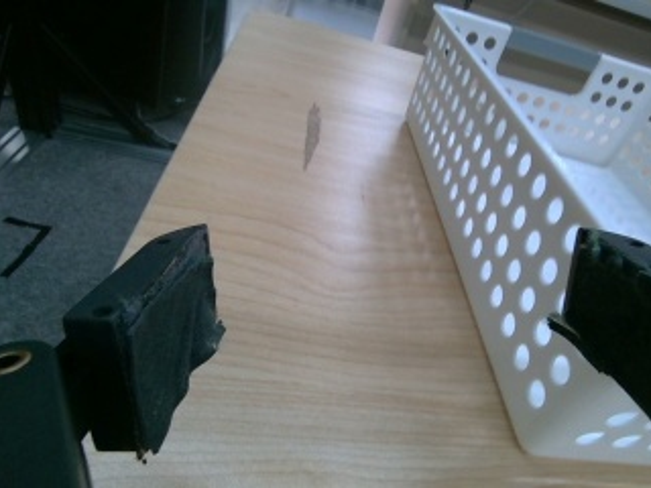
1. The spot at (178, 31) is how far from the camera? A rough figure will do. Write numbers in words.
One hundred twenty-two centimetres
2. What's the z-distance of the spot at (562, 31) from the camera? A rough figure will do. Write numbers in words.
One hundred forty-three centimetres
3. Depth-wise, the spot at (9, 76) or the spot at (328, 273): which comes first?
The spot at (328, 273)
4. distance from camera to the spot at (617, 269)? A rough figure will do. Write numbers in words.
Eight centimetres
5. How far away from the viewer does the spot at (554, 440) sit? A rough figure will do. Write numbers in words.
Fifteen centimetres
